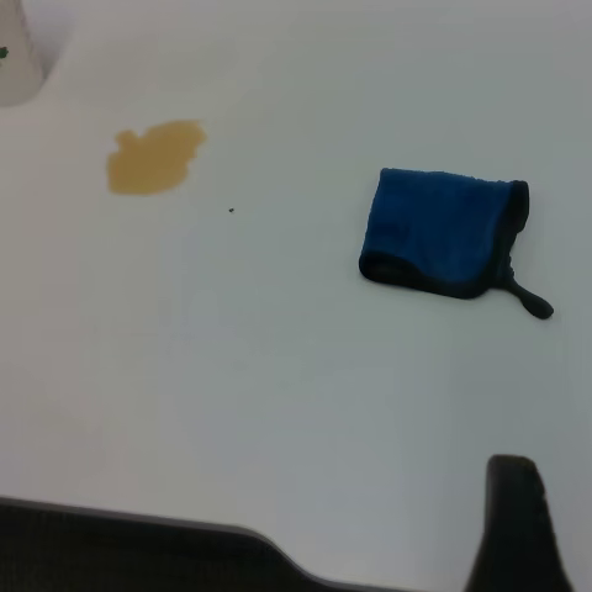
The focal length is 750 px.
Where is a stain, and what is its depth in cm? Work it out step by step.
Position in the image: (149, 165)
Endpoints: (108, 168), (194, 151)
Apparent size = √((194 − 108)² + (168 − 151)²) = 88 px
True size ≈ 7.0 cm
Distance from the camera = focal length × true size / apparent size = 750 × 7.0 / 88 = 59.7 cm
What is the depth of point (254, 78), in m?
0.663
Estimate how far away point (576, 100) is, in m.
0.650
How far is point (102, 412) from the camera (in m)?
0.497
